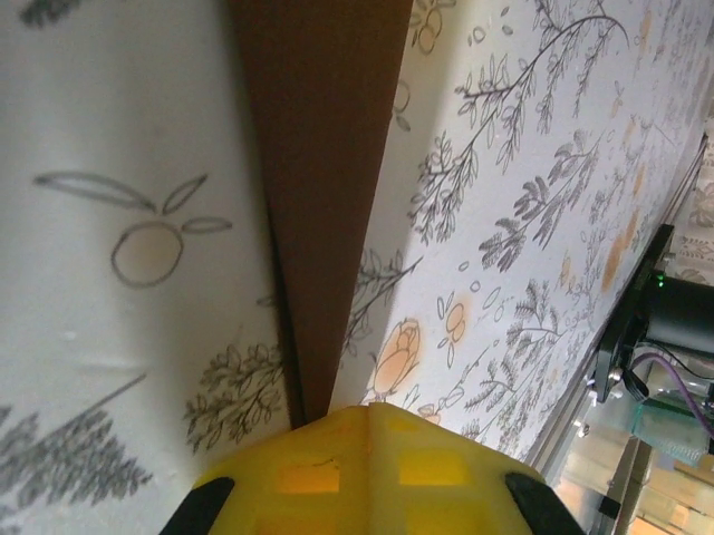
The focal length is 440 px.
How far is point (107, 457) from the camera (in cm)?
5.5
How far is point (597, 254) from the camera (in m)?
0.237
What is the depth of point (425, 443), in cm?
7.4
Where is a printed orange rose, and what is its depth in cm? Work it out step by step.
Location: (397, 357)
Edges: (378, 394), (417, 323)
Size in pixels = √((417 - 378)² + (394 - 323)²) = 81 px
Real size ≈ 1.9 cm
Distance = focal length × real size / size in pixels = 440 × 1.9 / 81 = 10.3 cm
